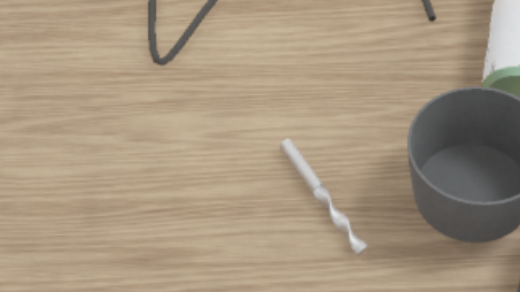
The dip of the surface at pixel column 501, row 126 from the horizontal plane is 83 degrees.
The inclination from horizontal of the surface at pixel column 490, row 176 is 0 degrees.
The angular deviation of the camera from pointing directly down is 35 degrees.
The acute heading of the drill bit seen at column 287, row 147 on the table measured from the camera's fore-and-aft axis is 26 degrees.
